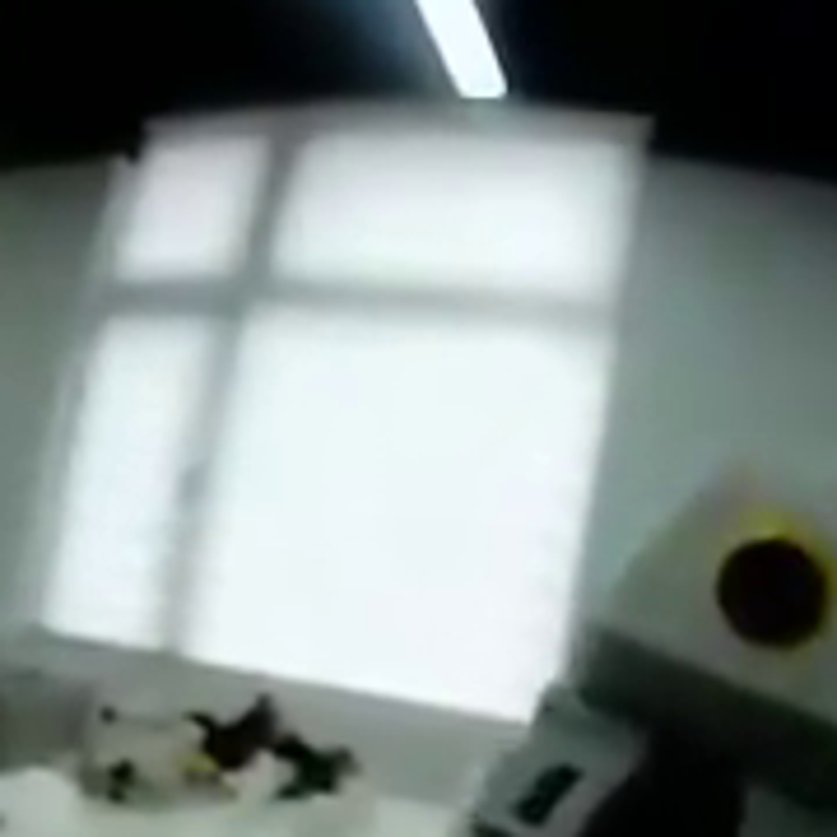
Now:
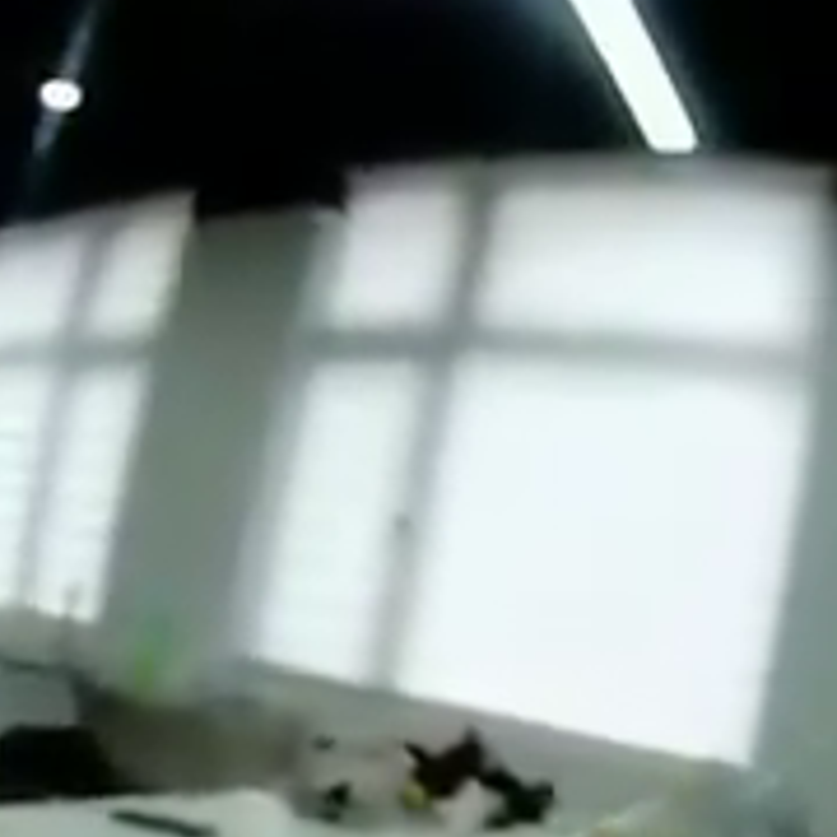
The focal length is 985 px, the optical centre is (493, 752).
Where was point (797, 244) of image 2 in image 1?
[602, 193]
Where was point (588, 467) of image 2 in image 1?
[382, 421]
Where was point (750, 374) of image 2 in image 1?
[552, 325]
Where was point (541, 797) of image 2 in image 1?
[336, 764]
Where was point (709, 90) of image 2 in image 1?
[521, 38]
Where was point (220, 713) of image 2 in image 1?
[7, 688]
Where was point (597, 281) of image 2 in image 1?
[397, 231]
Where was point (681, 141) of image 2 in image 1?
[489, 89]
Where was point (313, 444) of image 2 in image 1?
[104, 403]
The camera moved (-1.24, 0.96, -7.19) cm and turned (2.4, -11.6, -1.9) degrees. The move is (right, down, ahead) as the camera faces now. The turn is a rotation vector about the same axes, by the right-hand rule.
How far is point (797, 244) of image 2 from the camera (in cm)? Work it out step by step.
Same point in image 1: (602, 193)
Lens distortion: too large to triangulate
Estimated depth ~ 233.9 cm
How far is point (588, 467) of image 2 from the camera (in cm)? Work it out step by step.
Same point in image 1: (382, 421)
Lens distortion: too large to triangulate
Estimated depth ~ 257.9 cm
